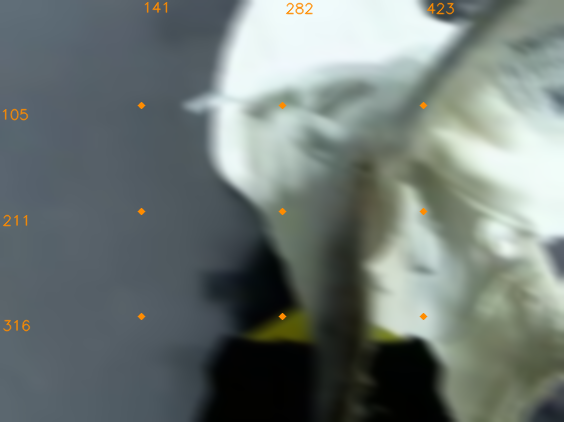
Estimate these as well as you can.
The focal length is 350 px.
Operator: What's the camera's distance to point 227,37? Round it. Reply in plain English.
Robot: Along the camera's viewing axis, point 227,37 is 21 centimeters out.
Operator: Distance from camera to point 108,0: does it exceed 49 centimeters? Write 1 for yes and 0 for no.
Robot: 0
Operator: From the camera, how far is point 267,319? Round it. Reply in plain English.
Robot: Point 267,319 is at a depth of 20 centimeters.
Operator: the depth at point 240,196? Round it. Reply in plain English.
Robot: Point 240,196 appears at a camera distance of 20 centimeters.
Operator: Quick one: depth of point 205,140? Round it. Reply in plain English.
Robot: From the lens, point 205,140 is about 20 centimeters away.
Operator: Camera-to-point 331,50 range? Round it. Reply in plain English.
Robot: Point 331,50 appears at a camera distance of 19 centimeters.
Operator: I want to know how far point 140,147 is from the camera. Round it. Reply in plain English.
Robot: Relative to the camera, point 140,147 sits at a depth of 21 centimeters.
